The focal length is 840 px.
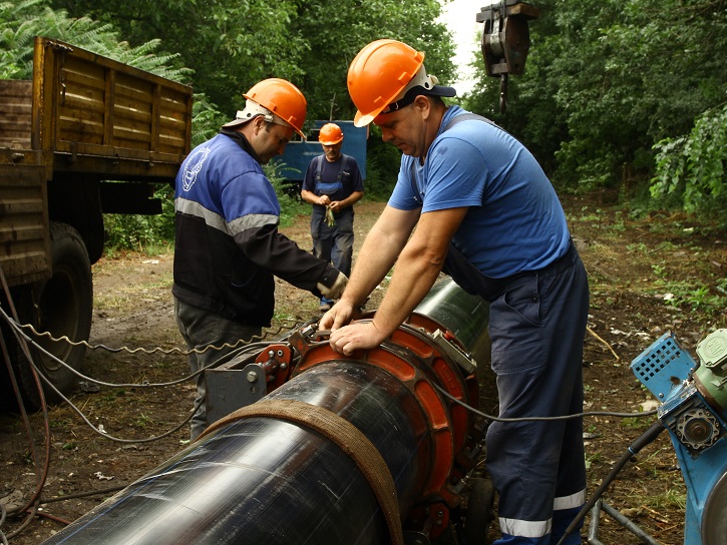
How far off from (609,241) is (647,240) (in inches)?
27.2

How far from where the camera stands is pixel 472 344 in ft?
15.4

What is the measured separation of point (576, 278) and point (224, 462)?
171 cm

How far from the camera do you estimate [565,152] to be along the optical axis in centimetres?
2770

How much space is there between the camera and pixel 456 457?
3.29m

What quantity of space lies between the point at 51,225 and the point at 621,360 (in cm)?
466

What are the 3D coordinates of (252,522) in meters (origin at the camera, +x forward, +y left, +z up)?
(1.86, 0.25, -0.56)

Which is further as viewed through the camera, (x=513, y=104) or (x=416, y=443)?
(x=513, y=104)

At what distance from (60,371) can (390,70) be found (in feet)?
11.7

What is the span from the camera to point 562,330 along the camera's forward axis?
3175 mm

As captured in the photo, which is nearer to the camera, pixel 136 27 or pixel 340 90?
pixel 136 27

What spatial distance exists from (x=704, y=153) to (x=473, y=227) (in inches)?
256

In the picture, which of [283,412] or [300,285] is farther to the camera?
[300,285]

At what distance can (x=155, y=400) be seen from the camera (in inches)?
229

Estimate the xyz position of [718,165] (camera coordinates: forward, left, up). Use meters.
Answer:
(8.78, -3.72, 1.12)

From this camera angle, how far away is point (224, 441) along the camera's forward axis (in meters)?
2.23

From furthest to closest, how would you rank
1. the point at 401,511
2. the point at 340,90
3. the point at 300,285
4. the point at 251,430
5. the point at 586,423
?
the point at 340,90, the point at 586,423, the point at 300,285, the point at 401,511, the point at 251,430

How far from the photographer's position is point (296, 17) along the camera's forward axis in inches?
942

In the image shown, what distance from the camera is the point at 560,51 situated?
2667 centimetres

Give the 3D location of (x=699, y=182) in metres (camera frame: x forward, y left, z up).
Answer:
(8.97, -3.60, 0.96)

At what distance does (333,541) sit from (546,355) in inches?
53.8

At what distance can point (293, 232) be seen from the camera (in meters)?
17.5

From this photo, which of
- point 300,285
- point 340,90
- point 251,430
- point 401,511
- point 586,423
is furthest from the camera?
point 340,90
